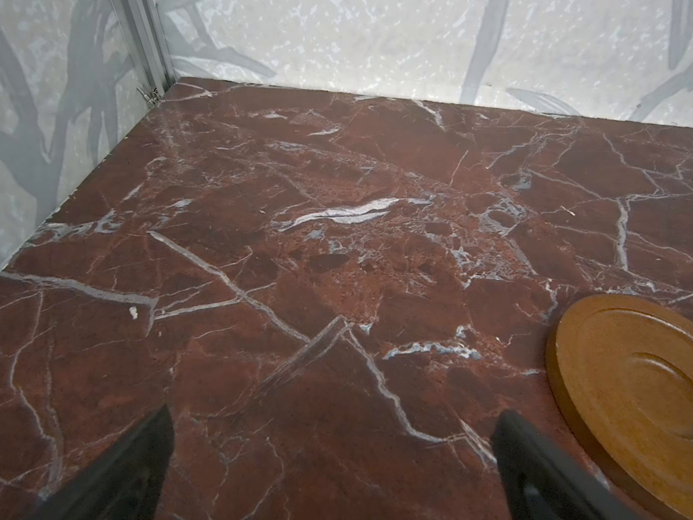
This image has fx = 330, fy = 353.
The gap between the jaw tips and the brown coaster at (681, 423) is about 19.1 cm.
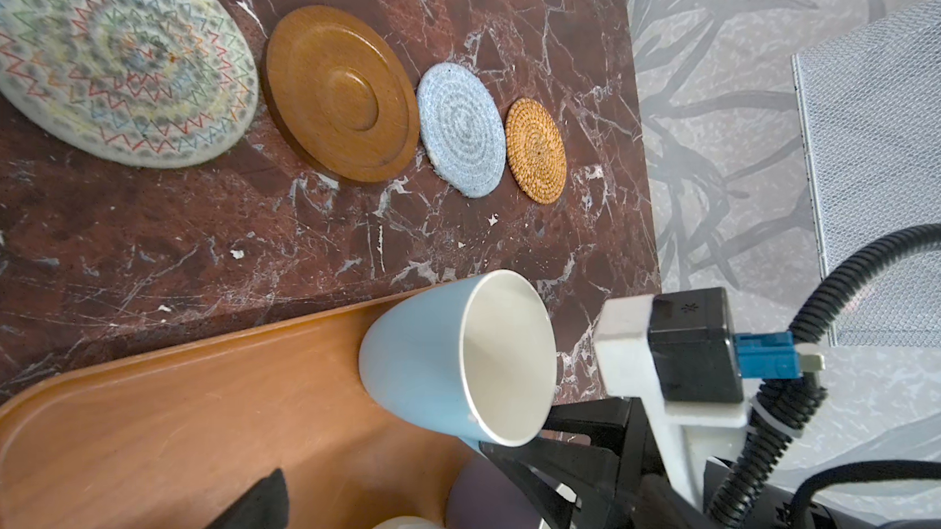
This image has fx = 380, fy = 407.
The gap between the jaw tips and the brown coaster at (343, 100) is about 24.5 cm.
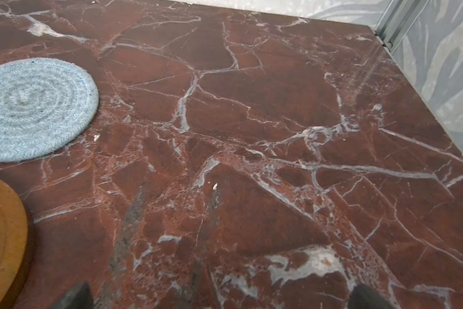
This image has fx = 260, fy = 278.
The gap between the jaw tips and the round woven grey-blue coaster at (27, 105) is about 20.9 cm.
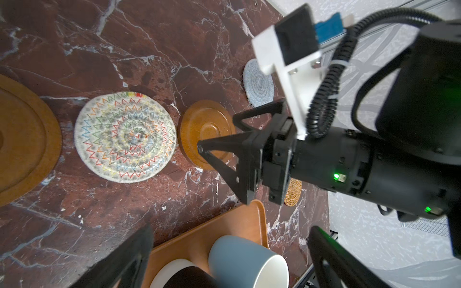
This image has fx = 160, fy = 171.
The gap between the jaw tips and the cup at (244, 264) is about 15.1 cm.
